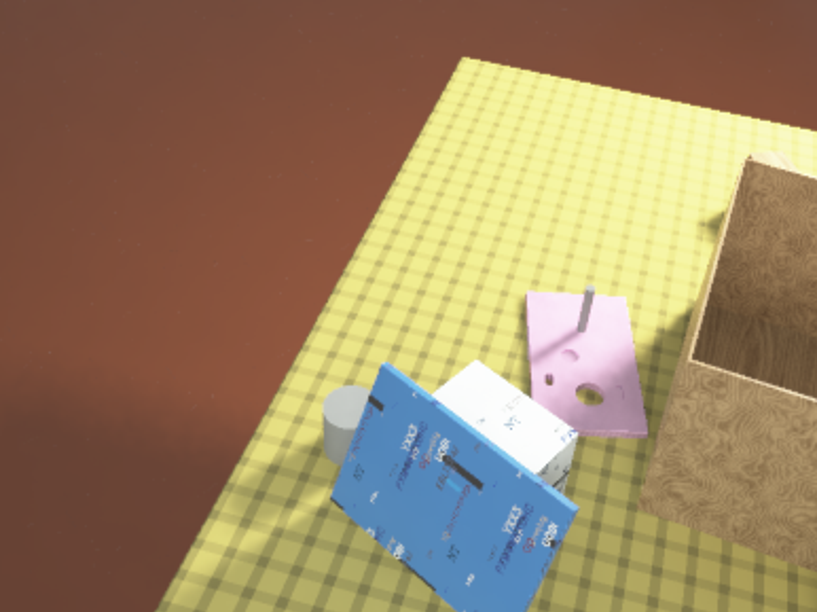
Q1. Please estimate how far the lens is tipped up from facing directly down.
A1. around 45 degrees

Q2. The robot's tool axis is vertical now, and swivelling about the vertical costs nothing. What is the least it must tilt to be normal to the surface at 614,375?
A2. around 1 degree

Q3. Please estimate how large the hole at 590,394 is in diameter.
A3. around 0.026 meters

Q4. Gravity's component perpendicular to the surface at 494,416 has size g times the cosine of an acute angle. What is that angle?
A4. around 0 degrees

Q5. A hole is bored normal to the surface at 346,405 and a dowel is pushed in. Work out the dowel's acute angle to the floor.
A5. around 90 degrees

